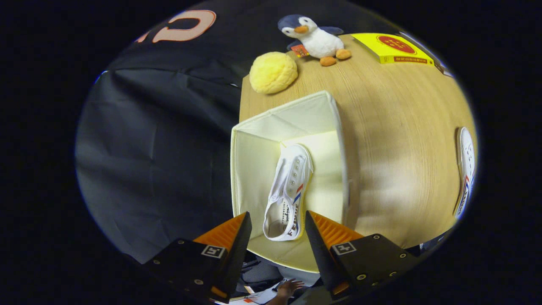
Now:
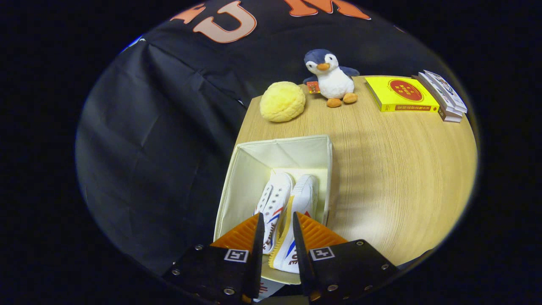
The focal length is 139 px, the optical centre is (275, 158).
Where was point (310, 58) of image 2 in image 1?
[284, 25]
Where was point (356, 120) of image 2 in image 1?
[357, 74]
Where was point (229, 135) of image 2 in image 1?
[233, 119]
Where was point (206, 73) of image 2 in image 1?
[187, 70]
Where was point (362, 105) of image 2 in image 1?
[359, 59]
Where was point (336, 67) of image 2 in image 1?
[315, 27]
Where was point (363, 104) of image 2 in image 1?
[359, 58]
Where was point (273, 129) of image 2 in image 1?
[272, 101]
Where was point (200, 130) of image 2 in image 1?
[203, 123]
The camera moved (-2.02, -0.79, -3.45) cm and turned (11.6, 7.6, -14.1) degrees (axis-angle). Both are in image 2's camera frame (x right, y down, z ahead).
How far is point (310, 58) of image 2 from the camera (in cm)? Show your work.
In image 1: (284, 25)
Lens distortion: too large to triangulate
Depth by eye ≈ 28.5 cm
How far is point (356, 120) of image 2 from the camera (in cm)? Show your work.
In image 1: (357, 74)
Lens distortion: too large to triangulate
Depth by eye ≈ 35.1 cm
